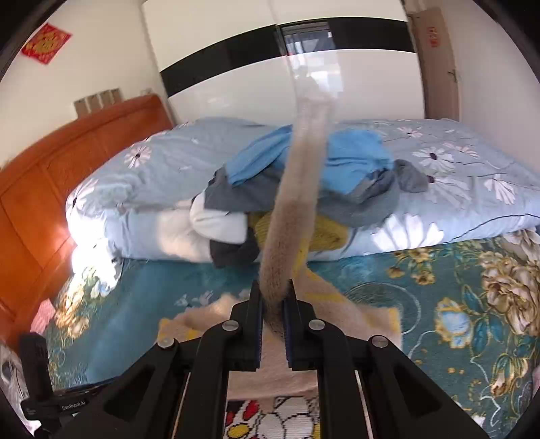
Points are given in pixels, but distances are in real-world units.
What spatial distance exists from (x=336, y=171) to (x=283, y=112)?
1.378 metres

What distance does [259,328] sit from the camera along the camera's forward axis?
7.7cm

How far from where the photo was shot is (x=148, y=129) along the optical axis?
1075 millimetres

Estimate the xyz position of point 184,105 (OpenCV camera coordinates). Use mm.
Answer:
(-732, -1085, 1429)

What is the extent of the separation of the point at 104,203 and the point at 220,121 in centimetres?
93.5

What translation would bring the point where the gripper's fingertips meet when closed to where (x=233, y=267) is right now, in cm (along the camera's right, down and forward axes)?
(-7.6, 3.6, 28.8)

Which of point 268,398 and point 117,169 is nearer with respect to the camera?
point 268,398

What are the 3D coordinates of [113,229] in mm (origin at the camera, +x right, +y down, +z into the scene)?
(-461, -8, 485)

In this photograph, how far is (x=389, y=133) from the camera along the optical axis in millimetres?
735

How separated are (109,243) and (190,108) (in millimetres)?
1434

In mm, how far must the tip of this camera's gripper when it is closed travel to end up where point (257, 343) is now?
61

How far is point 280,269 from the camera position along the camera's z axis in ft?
0.343

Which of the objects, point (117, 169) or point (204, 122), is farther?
point (204, 122)

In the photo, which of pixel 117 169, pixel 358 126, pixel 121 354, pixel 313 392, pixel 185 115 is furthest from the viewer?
pixel 185 115

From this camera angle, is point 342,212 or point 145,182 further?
point 145,182

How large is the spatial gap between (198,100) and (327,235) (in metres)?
1.674

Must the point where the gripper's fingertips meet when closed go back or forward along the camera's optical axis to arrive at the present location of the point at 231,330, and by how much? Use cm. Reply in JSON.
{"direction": "back", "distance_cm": 5.7}

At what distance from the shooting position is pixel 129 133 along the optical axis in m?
0.925

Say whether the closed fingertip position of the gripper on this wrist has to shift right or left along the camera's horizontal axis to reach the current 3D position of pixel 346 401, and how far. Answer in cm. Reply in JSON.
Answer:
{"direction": "right", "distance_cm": 2.0}

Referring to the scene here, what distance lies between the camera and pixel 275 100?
132.6 centimetres

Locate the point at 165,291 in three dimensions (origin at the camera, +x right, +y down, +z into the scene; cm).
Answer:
(-23.3, 13.3, 40.9)

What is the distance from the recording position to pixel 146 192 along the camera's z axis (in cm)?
66.8

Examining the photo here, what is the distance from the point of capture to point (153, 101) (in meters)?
1.119

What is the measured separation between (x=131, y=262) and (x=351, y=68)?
1709mm

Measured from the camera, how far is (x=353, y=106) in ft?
4.094

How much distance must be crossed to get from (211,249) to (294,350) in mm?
340

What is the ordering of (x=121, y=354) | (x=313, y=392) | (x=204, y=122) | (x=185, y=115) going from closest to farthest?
(x=313, y=392), (x=121, y=354), (x=204, y=122), (x=185, y=115)
